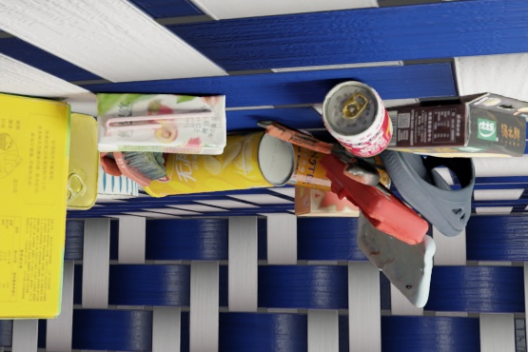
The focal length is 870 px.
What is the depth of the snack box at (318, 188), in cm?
118.4
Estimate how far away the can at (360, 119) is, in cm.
80.5
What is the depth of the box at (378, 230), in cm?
99.7
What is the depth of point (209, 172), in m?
1.070
